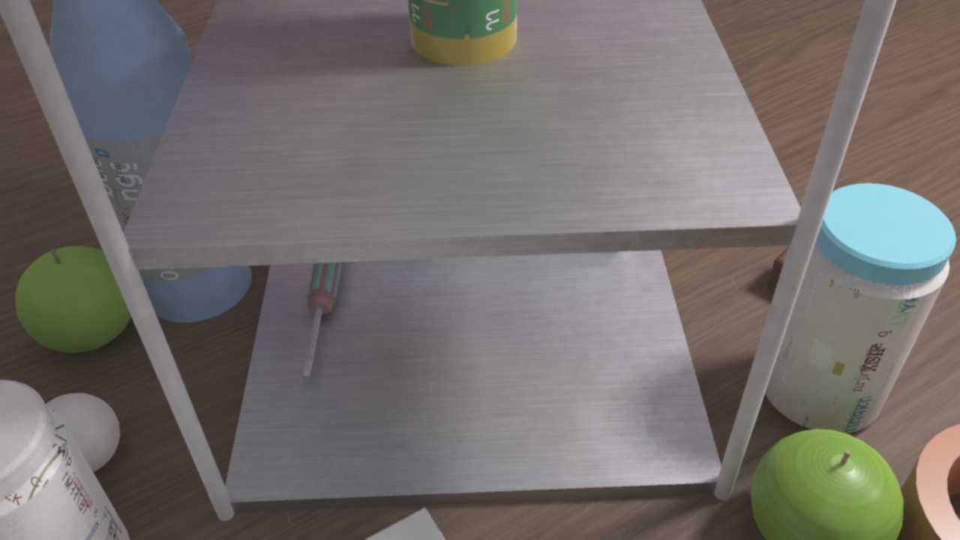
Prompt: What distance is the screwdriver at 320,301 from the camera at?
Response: 56.6 cm.

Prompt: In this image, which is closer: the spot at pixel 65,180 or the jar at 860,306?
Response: The jar at 860,306.

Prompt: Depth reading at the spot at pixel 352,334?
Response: 56.4 cm.

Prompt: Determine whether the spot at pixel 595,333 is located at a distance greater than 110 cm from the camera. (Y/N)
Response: N.

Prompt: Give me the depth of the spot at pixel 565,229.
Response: 35.0 cm.

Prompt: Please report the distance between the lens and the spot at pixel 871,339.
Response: 45.1 cm.

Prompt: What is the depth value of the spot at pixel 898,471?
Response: 49.5 cm.

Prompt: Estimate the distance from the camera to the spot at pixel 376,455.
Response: 49.6 cm.

